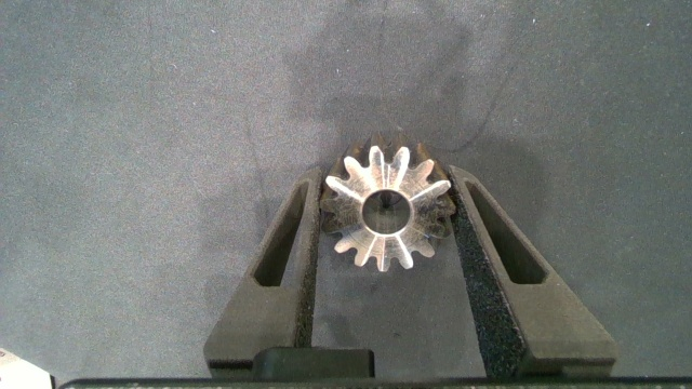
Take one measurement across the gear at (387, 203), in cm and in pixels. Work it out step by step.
Physical span ≈ 3.4 cm
Edge pixels: (387, 163), (387, 269)
Span in pixels = 269 − 163 = 106 px
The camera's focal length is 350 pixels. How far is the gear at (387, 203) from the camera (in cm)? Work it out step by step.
Distance from the camera = focal length × physical span / span in pixels = 350 × 3.4 / 106 = 11.2 cm
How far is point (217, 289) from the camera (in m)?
0.155
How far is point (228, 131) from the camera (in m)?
0.130
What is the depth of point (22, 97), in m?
0.134
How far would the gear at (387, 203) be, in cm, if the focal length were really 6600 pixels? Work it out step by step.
Distance from the camera = focal length × physical span / span in pixels = 6600 × 3.4 / 106 = 211.7 cm
